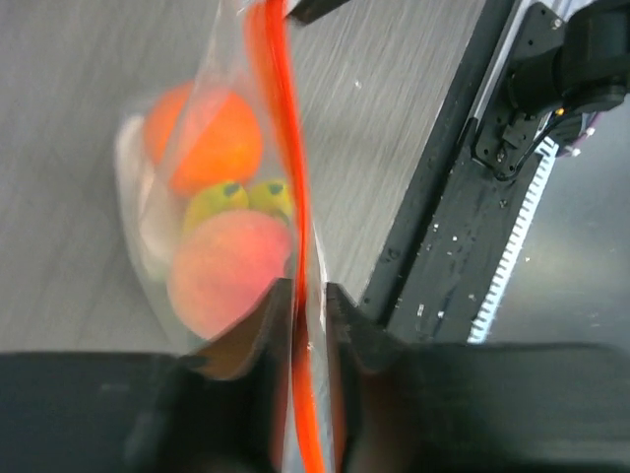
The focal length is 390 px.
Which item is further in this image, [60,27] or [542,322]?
[542,322]

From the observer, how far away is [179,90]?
33.7 cm

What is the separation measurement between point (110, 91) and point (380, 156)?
25.5cm

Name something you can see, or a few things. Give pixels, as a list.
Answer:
- yellow banana (241, 197)
- zipper (293, 187)
- pinkish-red fruit (231, 281)

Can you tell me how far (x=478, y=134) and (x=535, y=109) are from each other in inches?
2.61

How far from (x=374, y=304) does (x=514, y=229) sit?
0.20 m

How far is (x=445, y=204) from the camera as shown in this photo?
43.0 centimetres

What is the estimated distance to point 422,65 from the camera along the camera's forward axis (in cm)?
41.1

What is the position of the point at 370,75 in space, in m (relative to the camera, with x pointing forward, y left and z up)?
(0.393, -0.056, 0.167)

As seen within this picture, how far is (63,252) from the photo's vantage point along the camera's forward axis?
1.045 feet

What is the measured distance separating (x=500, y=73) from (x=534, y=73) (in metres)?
0.04

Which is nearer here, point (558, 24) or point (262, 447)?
point (262, 447)

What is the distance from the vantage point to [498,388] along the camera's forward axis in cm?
3.2

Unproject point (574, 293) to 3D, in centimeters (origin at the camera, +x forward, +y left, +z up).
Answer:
(49.9, -33.7, -7.1)

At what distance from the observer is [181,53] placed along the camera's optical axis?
336 millimetres

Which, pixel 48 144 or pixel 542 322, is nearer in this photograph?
pixel 48 144

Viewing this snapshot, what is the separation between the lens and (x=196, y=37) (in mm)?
339

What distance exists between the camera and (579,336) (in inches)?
19.99
